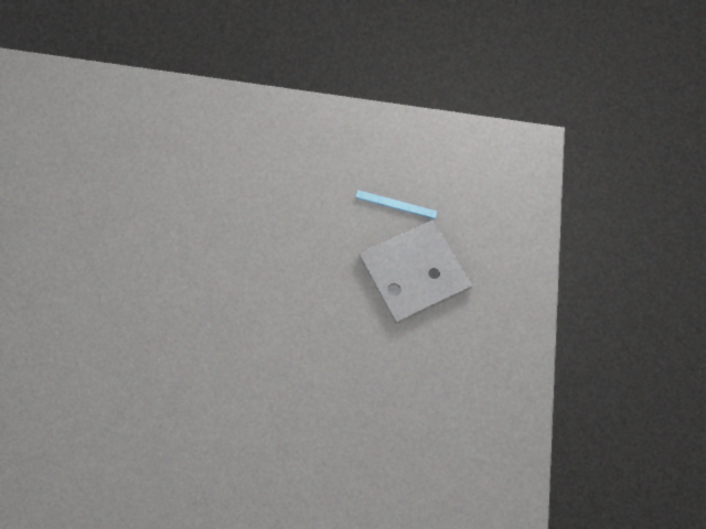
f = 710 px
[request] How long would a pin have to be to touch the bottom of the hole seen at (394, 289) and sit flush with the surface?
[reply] ~0.005 meters
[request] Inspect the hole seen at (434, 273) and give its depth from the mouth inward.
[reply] ~0.006 meters
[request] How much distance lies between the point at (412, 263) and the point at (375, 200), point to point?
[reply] ~0.097 meters
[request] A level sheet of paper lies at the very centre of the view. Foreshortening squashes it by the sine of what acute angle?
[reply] ~67°
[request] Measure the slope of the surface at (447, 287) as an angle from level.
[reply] ~0°
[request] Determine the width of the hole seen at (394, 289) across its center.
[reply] ~0.016 meters
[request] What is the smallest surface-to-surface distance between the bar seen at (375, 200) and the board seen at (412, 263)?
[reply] ~0.006 meters
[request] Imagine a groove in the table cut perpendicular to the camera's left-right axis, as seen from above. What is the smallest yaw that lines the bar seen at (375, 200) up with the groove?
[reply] ~77°
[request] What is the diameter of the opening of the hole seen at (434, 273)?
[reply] ~0.014 meters
